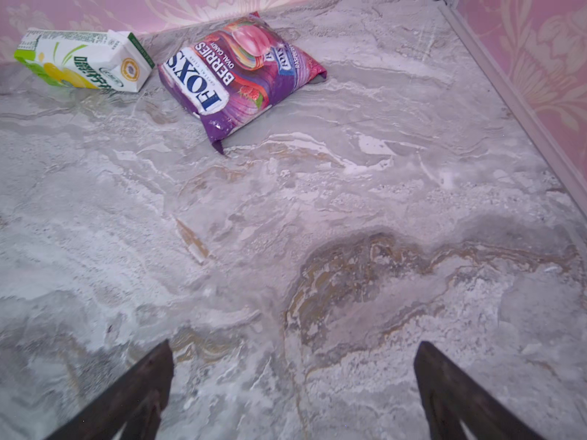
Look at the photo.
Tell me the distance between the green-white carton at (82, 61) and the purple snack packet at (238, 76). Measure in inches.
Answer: 6.9 in.
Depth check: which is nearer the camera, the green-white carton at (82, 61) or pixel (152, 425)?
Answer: Pixel (152, 425).
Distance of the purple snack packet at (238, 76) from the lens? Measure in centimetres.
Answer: 24.9 cm.
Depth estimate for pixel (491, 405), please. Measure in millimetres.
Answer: 71 mm.
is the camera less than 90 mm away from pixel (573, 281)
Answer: Nope.
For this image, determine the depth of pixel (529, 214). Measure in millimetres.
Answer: 201 mm.
